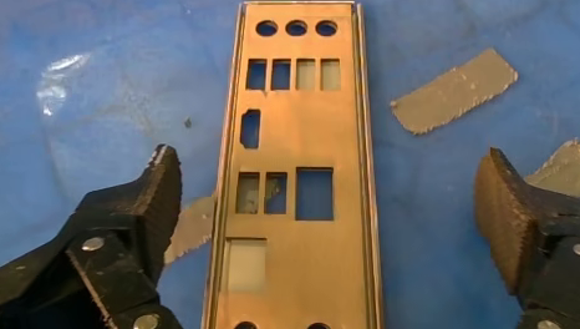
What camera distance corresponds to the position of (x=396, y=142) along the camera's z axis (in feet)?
0.590

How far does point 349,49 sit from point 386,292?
0.088 meters

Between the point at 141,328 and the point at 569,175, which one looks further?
the point at 569,175

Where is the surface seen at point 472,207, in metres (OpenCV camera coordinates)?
(0.056, 0.013, 0.167)

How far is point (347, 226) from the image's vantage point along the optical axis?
0.162m

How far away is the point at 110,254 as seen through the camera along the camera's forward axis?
107 millimetres

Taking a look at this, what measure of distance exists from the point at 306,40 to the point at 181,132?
0.057m

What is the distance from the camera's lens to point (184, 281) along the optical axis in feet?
0.527

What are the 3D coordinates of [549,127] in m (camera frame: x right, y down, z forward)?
(0.087, -0.012, 0.179)

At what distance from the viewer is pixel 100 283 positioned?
0.099 metres

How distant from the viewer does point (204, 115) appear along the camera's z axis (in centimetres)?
19.0

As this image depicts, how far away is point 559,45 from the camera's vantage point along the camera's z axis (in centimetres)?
19.6

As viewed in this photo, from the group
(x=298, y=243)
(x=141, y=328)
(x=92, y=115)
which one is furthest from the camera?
(x=92, y=115)

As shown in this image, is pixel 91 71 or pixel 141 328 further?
pixel 91 71

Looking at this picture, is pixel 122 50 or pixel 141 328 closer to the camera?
pixel 141 328

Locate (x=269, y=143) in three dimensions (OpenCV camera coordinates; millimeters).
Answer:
(-7, -7, 178)

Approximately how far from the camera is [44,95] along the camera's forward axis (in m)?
0.199

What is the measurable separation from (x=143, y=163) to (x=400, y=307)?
0.094m

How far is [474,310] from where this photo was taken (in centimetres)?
15.2

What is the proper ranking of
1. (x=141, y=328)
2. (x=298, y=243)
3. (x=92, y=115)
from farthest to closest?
(x=92, y=115) > (x=298, y=243) > (x=141, y=328)

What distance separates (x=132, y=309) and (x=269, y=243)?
0.234ft

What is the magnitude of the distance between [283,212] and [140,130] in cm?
6.0

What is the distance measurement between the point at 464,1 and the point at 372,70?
51 millimetres
